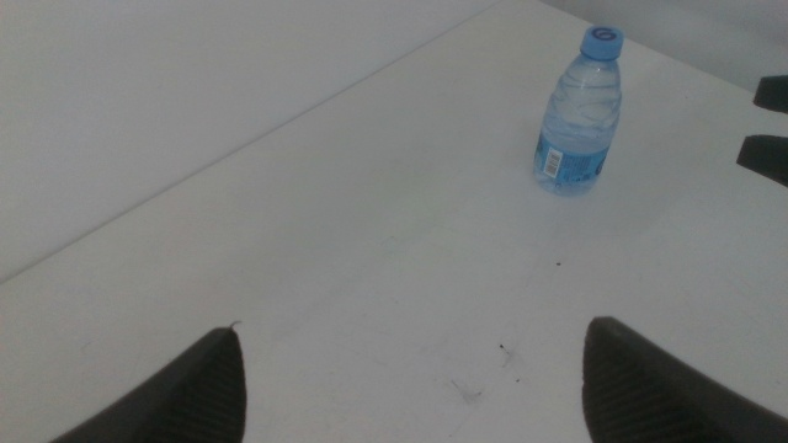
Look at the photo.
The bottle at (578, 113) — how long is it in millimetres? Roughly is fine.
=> 165 mm
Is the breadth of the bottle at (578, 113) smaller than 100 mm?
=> Yes
